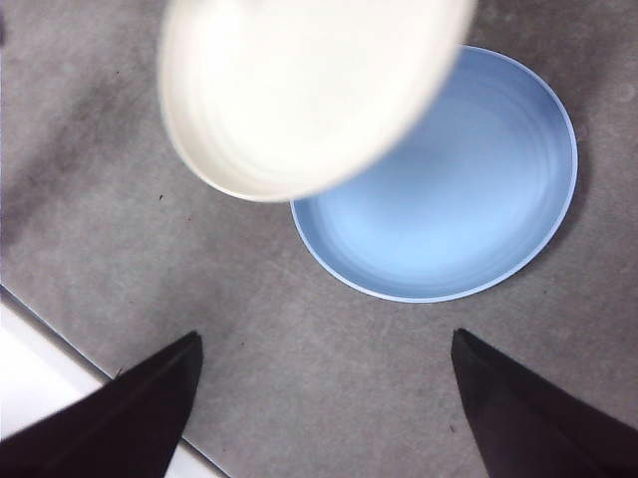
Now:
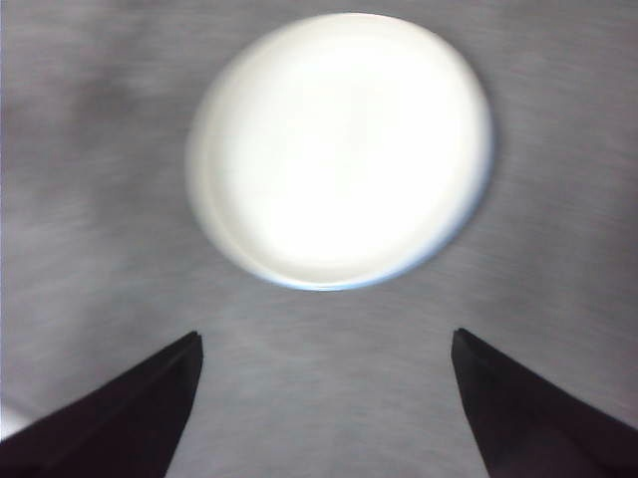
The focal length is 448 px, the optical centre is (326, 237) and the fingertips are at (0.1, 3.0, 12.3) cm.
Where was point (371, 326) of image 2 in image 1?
[434, 343]
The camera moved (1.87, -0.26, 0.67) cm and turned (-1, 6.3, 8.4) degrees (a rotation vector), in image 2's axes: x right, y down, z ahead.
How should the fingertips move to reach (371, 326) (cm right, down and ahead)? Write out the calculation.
Same point in image 1: (434, 343)
Lens distortion: small
Corrected for the turn = (434, 343) rotated by (1, -6.3, -8.4) degrees = (396, 320)
Disparity in x = 396 - 371 = 25 px
Pixels from centre = 396 - 326 = 70 px
Depth = (focal length × move right - pixels from centre × move ahead) / disparity = (448 × 1.87 - 70 × 0.67) / 25 = (837.76 - 46.9) / 25 = 790.86 / 25 = 31.6 cm
Right of the camera = (x - centre x) × depth / focal length = (371 - 326) × 31.6 / 448 = 3.2 cm
Down from the camera = (y - centre y) × depth / focal length = (326 - 237) × 31.6 / 448 = 6.3 cm
Offset = (right, down, depth) - fingertips = (3.2, 6.3, 31.6) - (0.1, 3.0, 12.3) = (3.1, 3.3, 19.3) cm
Between the fingers? no
